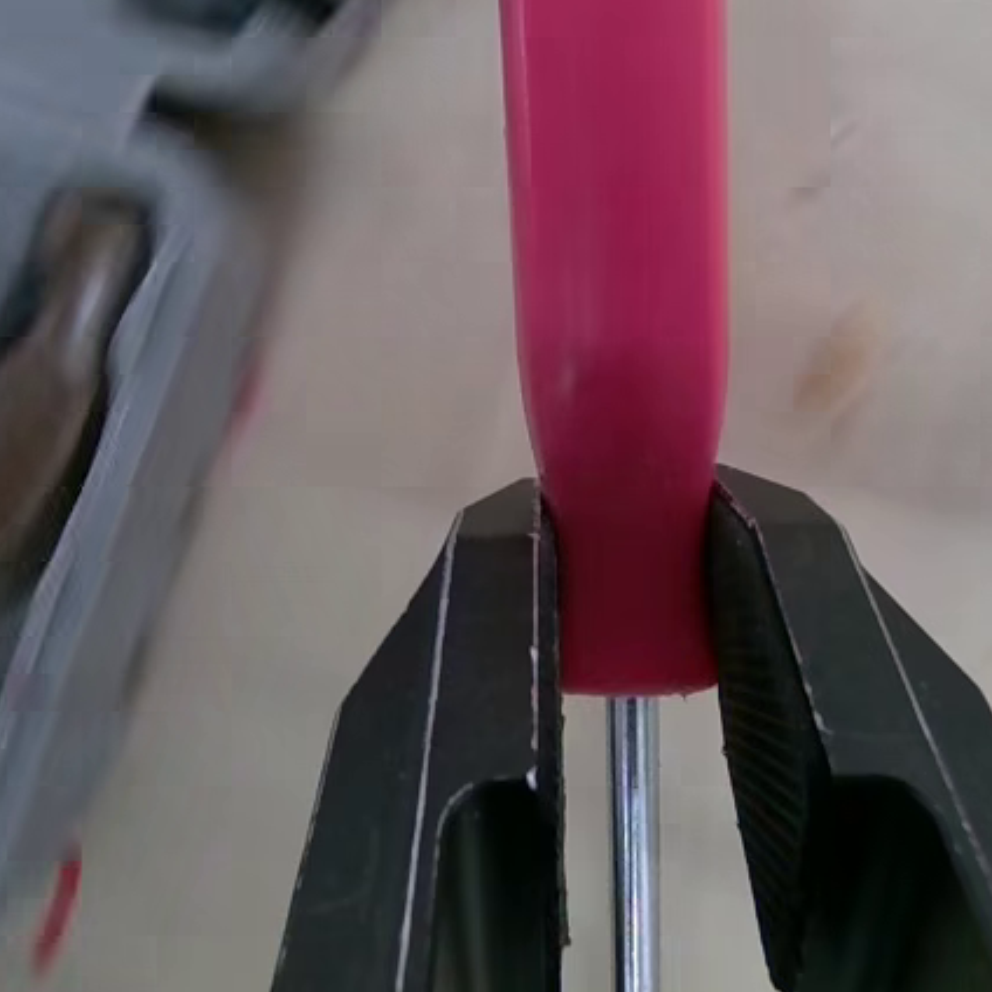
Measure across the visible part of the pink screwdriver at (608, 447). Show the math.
True size ≈ 1.7 cm
Edges: (535, 449), (717, 446)
Apparent size = √((717 − 535)² + (449 − 446)²) = 182 px
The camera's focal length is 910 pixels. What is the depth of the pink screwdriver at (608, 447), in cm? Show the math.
Distance from the camera = focal length × true size ÷ apparent size = 910 × 1.7 ÷ 182 = 8.5 cm
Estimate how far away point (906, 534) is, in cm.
11.0
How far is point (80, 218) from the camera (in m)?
0.123
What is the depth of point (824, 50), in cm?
11.6
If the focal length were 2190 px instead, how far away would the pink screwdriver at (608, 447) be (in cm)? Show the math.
Distance from the camera = focal length × true size ÷ apparent size = 2190 × 1.7 ÷ 182 = 20.5 cm
